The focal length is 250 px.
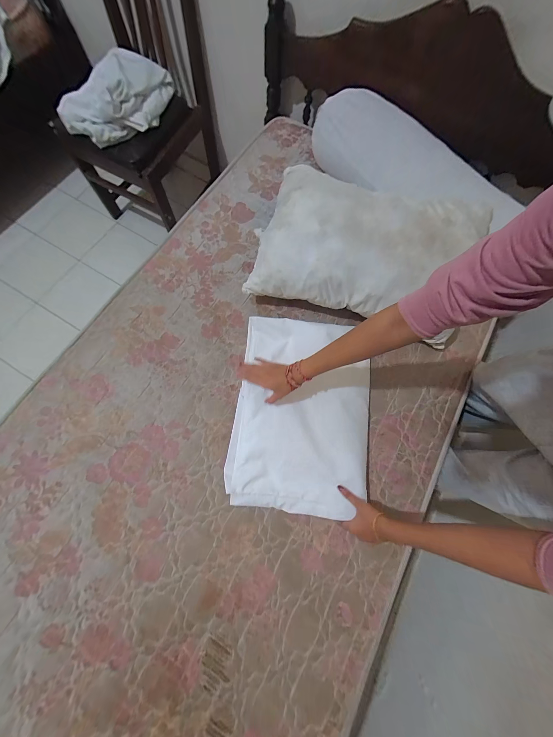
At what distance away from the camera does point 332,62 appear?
0.72 m

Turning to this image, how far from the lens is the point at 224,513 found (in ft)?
1.91

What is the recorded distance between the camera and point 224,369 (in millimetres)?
679

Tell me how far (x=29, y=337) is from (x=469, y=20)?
6.175ft

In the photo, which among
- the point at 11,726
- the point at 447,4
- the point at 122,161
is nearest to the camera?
the point at 11,726

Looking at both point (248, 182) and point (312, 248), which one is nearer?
point (312, 248)

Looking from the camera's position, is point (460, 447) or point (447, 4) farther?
point (460, 447)

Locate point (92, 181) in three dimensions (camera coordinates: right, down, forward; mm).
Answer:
(-881, -896, 1189)

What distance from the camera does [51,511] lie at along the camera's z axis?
0.56 meters

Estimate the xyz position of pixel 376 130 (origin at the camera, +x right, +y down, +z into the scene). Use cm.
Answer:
(30.0, -71.4, 74.2)

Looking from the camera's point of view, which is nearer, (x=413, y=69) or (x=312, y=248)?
(x=312, y=248)

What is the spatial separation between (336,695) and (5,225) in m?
2.39

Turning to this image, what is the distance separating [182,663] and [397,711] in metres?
0.80

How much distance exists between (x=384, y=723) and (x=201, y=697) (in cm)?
72.2

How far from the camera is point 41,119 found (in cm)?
111.4

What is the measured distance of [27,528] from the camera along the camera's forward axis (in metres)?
0.55

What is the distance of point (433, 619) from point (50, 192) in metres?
2.72

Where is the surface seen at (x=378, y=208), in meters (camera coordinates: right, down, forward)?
(0.244, -0.384, 0.594)

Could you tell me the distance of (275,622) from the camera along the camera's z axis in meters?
0.52

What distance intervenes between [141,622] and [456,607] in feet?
3.32

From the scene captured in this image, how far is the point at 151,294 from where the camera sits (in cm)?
71.6

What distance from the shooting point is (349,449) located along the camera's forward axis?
0.60 meters

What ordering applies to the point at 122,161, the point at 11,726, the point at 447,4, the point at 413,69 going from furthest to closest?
the point at 122,161 > the point at 413,69 > the point at 447,4 > the point at 11,726
